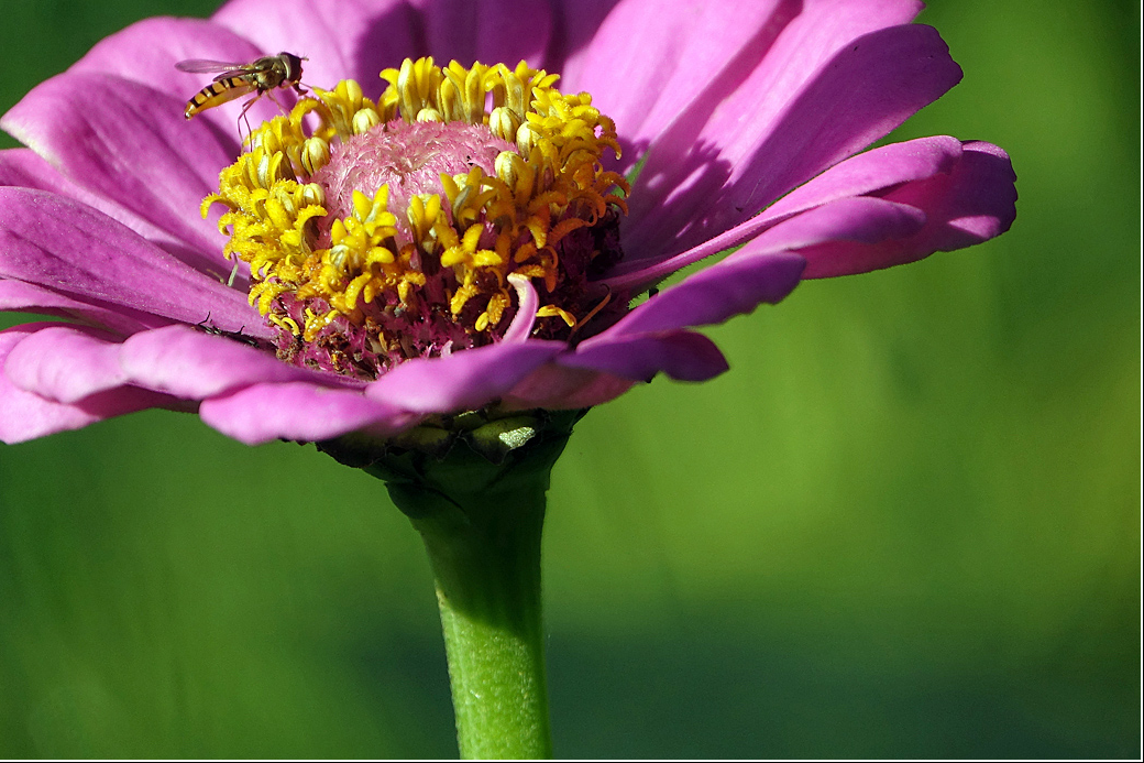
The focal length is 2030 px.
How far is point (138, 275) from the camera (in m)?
0.140
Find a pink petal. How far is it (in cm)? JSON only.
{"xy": [795, 203], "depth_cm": 12.4}
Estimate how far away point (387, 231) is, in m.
0.131
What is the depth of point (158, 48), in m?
0.162
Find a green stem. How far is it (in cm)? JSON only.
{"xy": [482, 562], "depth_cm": 13.0}
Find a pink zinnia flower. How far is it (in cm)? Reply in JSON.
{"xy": [483, 197], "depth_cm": 13.3}
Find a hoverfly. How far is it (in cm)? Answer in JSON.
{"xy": [242, 78], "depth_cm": 15.2}
